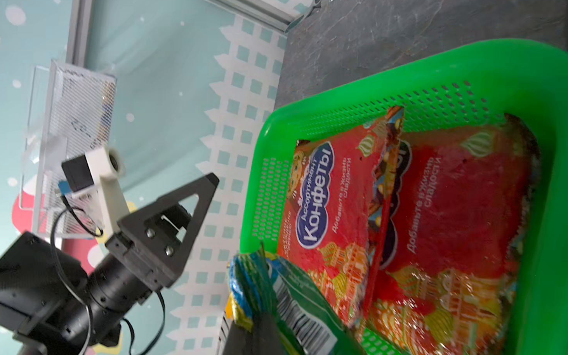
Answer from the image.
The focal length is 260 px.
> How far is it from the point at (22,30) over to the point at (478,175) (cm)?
71.2 cm.
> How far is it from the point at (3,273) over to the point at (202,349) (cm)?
61.4 cm.
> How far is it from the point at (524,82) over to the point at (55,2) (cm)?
68.7 cm.
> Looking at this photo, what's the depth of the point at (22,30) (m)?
0.435 m.
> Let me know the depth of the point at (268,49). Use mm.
685 mm.
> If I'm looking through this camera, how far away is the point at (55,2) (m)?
0.455 m.
